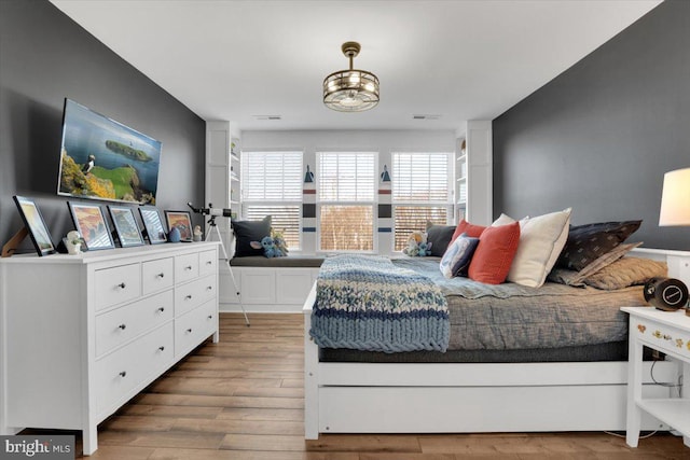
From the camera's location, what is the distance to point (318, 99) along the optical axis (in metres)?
3.68

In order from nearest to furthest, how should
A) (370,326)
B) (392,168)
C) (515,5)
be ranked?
(370,326) → (515,5) → (392,168)

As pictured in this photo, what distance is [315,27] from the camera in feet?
7.58

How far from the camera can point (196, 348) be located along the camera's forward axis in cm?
301

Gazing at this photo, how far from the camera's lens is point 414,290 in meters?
1.74

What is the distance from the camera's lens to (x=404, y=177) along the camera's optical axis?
16.4 feet

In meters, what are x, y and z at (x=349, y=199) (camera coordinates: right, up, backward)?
(0.07, 0.44, -4.99)

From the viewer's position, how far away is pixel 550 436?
174 centimetres

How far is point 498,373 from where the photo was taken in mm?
1712

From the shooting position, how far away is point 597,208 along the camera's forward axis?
8.67 ft

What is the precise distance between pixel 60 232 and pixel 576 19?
3.60 meters

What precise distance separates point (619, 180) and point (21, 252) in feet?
12.5

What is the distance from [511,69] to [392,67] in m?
1.04

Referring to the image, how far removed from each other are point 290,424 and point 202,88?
3112 millimetres

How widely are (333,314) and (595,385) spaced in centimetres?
138

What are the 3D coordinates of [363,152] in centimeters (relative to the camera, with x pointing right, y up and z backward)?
(27, 113, -495)

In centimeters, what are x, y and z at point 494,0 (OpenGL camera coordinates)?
(89, 136, -202)

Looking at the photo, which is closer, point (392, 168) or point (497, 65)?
point (497, 65)

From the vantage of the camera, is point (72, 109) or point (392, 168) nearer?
point (72, 109)

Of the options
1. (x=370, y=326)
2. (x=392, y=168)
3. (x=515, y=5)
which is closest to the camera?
(x=370, y=326)

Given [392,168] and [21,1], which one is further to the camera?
[392,168]

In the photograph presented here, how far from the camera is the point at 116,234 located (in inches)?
98.1

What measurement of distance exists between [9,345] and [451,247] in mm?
2629
